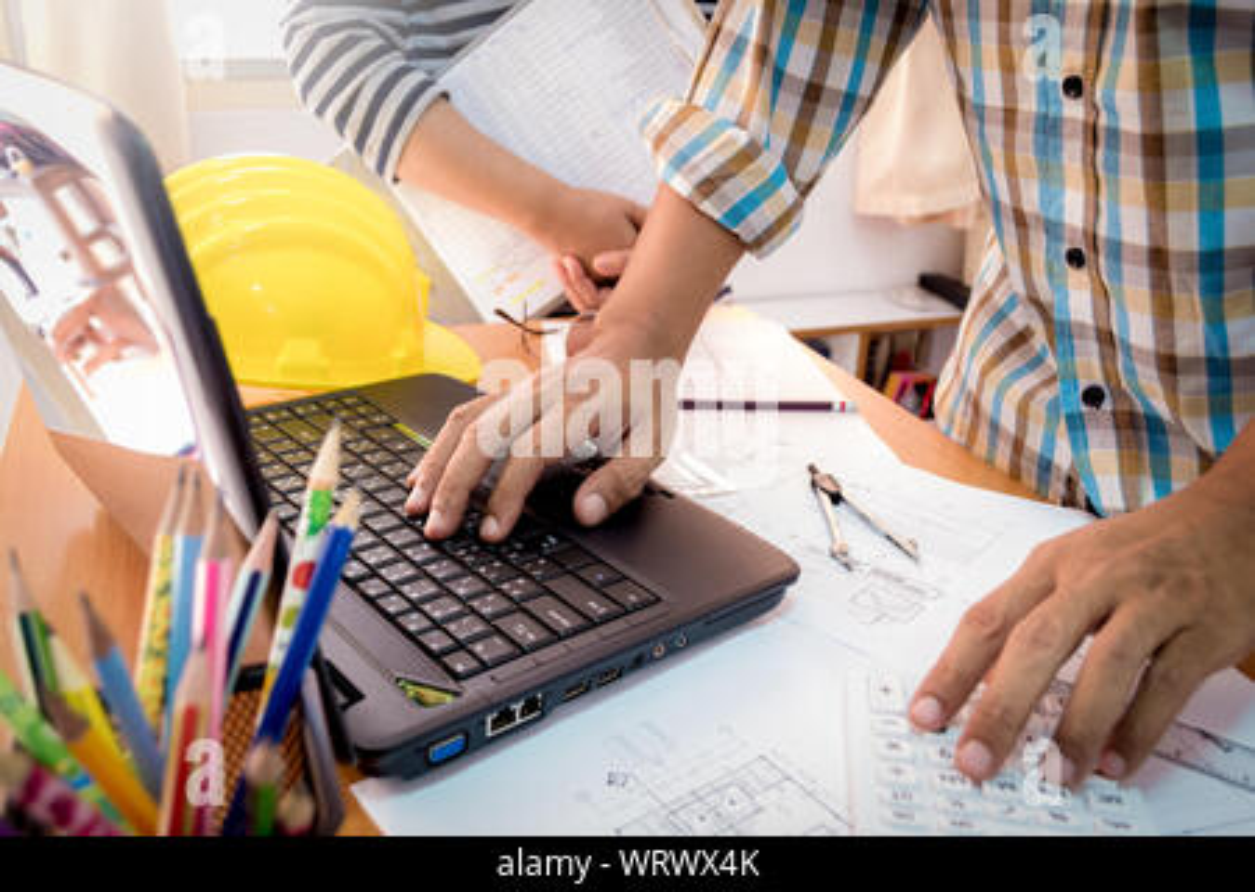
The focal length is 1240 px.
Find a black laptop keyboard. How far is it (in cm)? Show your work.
Location: (444, 572)
Opposite edges: (249, 422), (575, 634)
Span in the image = sqrt((575 - 249)^2 + (634 - 422)^2) = 389 px
Actual span: about 20.8 cm
Distance from the camera = focal length * actual span / span in the image = 1240 * 20.8 / 389 = 66.3 cm
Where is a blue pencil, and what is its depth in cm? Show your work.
Location: (299, 645)
Opposite edges: (230, 834), (355, 491)
Span in the image = sqrt((355 - 230)^2 + (834 - 491)^2) = 365 px
Actual span: about 13.0 cm
Distance from the camera = focal length * actual span / span in the image = 1240 * 13.0 / 365 = 44.2 cm
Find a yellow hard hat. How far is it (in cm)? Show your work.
Location: (308, 277)
Opposite edges: (177, 171), (472, 380)
Span in the image = sqrt((472 - 177)^2 + (380 - 171)^2) = 362 px
Actual span: about 29.0 cm
Distance from the camera = focal length * actual span / span in the image = 1240 * 29.0 / 362 = 99.3 cm
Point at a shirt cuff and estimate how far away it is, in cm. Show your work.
Location: (723, 174)
Opposite edges: (651, 110), (793, 232)
Span in the image = sqrt((793 - 651)^2 + (232 - 110)^2) = 187 px
Actual span: about 13.6 cm
Distance from the camera = focal length * actual span / span in the image = 1240 * 13.6 / 187 = 90.2 cm
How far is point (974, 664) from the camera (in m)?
0.602
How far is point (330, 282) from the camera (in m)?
0.991
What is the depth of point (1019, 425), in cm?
98.2
